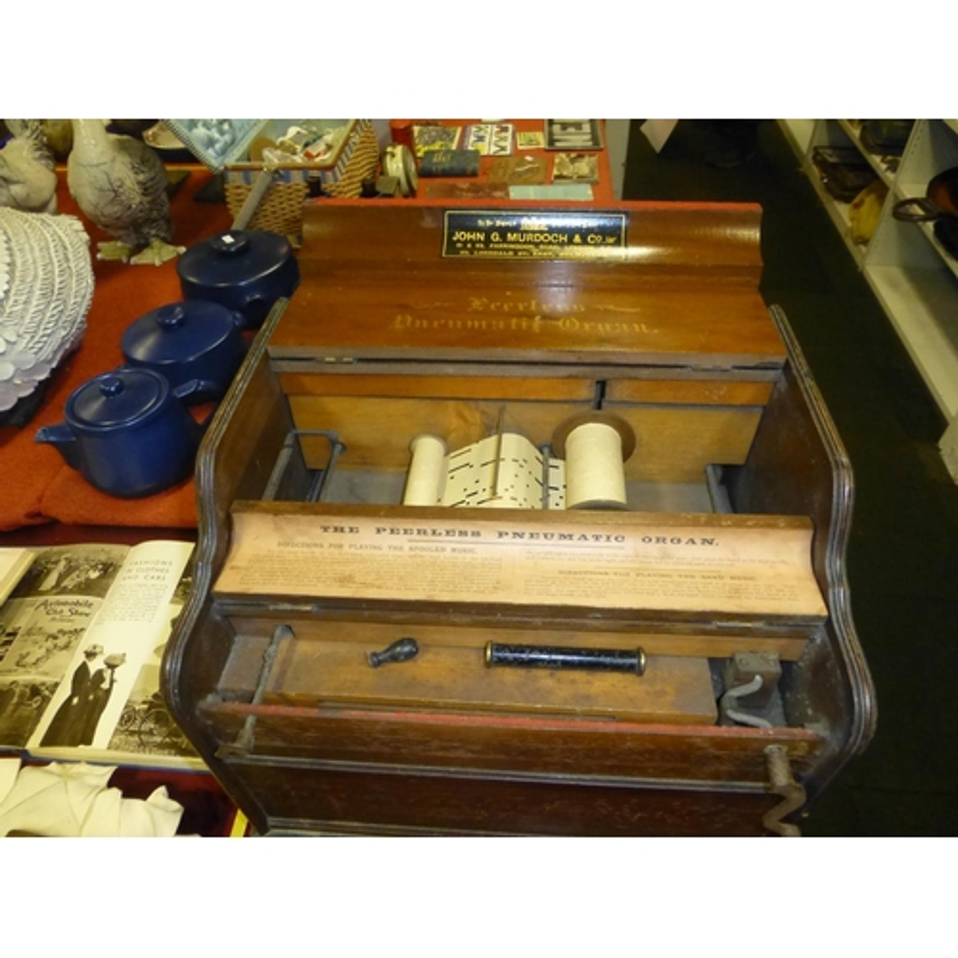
What's the biggest dimension of the printed page at (x=525, y=564)? Measure in m. 0.414 m
Say the depth of the printed page at (x=525, y=564). Measure in m. 0.688 m
Say which is more distant from the camera: the wooden organ case at (x=508, y=581) or the wicker basket at (x=297, y=182). The wicker basket
For my lab report, what is the width of the blue ceramic pot at (x=127, y=433)? Measure in m. 0.136 m
teleop here, will the wooden organ case at (x=508, y=581) fit between the pads at 0.8 m open? Answer yes or no. Yes
